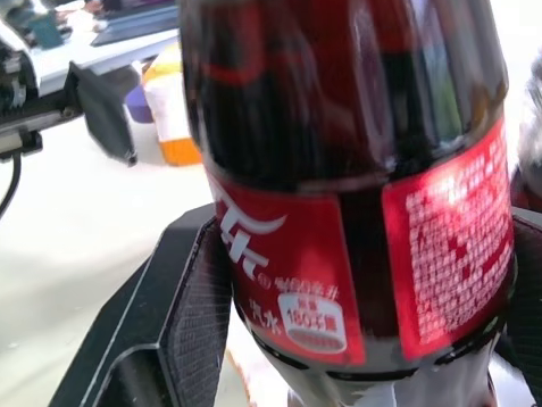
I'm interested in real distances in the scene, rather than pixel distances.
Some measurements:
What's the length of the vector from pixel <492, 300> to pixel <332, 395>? 3.0 cm
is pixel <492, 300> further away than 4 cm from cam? yes
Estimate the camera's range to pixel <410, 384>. 6.9 cm
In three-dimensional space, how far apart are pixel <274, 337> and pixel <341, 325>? 1.3 cm
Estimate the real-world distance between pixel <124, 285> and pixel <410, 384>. 4.6 cm
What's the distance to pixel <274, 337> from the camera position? 7.3 cm
